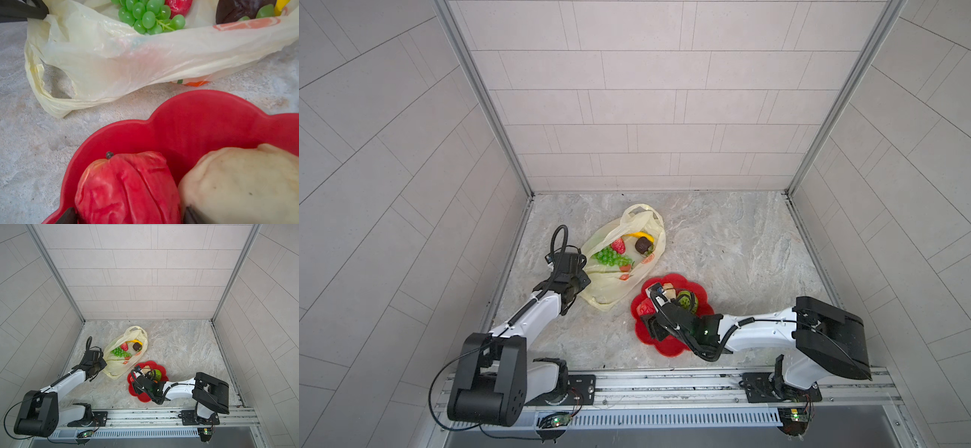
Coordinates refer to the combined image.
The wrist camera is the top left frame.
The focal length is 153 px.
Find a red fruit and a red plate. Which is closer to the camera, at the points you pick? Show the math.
Red fruit: at (126, 199), depth ≈ 7.9 cm
Red plate: at (202, 113), depth ≈ 13.0 cm
Depths: 7.9 < 13.0
Answer: red fruit
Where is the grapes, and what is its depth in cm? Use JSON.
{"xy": [143, 7], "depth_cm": 21.2}
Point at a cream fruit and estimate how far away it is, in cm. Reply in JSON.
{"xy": [250, 194], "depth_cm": 8.0}
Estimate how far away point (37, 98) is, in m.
0.182
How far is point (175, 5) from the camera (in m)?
0.223
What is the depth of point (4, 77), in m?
0.252
